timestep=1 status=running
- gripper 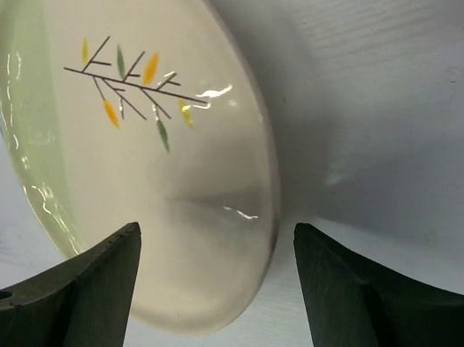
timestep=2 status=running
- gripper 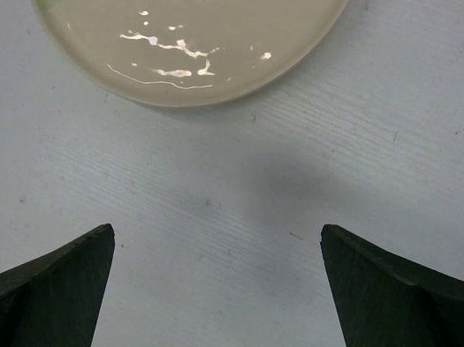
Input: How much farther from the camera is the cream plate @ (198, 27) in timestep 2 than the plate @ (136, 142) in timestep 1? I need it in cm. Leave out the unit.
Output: 3.1
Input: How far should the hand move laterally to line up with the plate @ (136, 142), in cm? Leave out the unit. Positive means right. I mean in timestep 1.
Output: -4.4
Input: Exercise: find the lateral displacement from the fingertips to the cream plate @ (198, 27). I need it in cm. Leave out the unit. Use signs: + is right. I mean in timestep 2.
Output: -1.1
